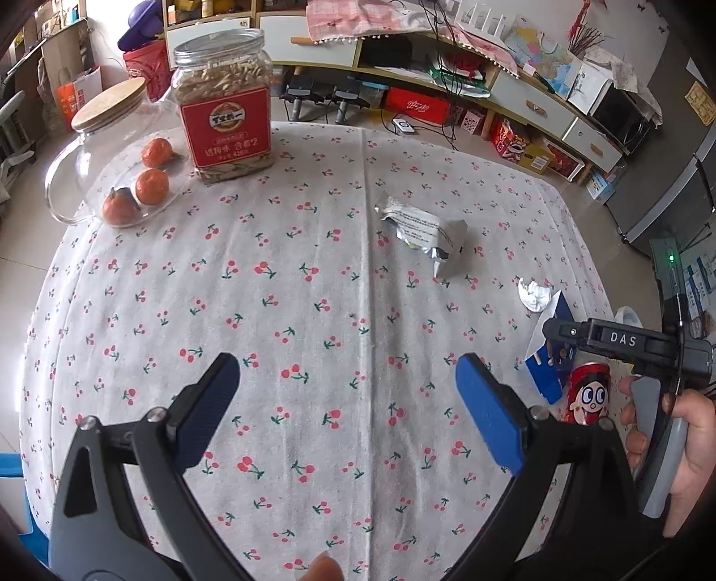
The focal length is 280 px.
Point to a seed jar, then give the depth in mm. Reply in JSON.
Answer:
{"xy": [223, 102], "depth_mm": 183}

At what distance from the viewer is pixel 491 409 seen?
0.254ft

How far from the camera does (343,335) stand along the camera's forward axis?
201mm

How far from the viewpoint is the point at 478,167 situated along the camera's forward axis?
0.35 m

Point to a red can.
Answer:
(587, 393)

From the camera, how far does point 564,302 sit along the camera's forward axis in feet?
0.75

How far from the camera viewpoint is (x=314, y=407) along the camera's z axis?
0.17 m

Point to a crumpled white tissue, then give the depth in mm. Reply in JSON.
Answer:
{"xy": [533, 293], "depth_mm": 245}

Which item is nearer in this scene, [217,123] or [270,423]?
[270,423]

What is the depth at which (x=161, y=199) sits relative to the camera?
231 millimetres

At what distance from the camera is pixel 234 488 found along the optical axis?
0.14 metres

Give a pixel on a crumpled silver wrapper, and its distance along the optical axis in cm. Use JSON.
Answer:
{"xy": [425, 230], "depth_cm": 22.9}

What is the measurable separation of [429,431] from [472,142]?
1220 mm

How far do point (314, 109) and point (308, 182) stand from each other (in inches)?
34.84

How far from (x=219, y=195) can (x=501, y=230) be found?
320 mm

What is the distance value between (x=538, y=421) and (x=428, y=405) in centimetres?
13.8

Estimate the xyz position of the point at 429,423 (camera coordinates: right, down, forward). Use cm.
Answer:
(6.2, 10.8, 18.1)

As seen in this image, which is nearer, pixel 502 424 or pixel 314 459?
pixel 502 424

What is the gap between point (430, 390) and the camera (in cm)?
19.5

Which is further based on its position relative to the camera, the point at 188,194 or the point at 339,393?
the point at 188,194

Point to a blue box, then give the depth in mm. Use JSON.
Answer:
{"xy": [547, 371], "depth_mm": 194}

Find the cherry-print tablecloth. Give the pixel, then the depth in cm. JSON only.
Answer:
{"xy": [313, 313], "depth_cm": 20.6}

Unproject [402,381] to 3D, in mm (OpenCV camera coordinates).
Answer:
(42, 75, 194)
